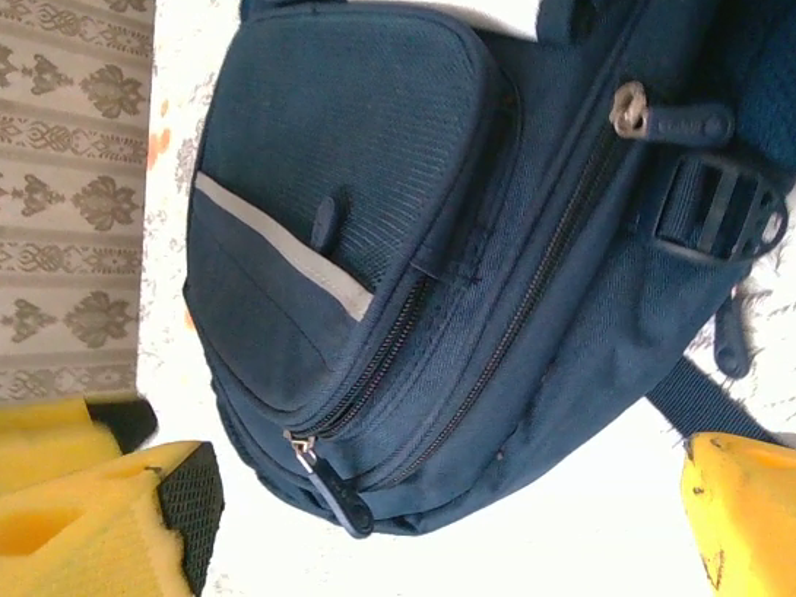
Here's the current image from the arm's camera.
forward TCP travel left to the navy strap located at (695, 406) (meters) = 0.100
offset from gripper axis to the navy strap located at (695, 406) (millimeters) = right by 96 and down by 75
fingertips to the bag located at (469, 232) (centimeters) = 9.8
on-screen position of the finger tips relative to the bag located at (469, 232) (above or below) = below
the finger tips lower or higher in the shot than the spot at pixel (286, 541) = higher
